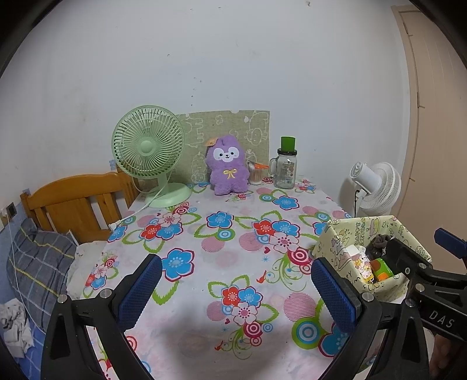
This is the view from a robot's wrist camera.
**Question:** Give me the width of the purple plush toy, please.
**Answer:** The true width of the purple plush toy is 13.3 centimetres.

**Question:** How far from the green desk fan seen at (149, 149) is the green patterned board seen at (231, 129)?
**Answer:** Measured point to point, the green patterned board and the green desk fan are 34.3 centimetres apart.

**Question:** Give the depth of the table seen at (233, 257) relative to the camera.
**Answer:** The table is at a depth of 35.8 centimetres.

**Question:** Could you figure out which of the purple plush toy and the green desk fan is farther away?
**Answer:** Of the purple plush toy and the green desk fan, the one sitting further away is the purple plush toy.

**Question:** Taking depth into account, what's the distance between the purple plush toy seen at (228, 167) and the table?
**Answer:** The estimated distance from the table to the purple plush toy is 33.2 centimetres.

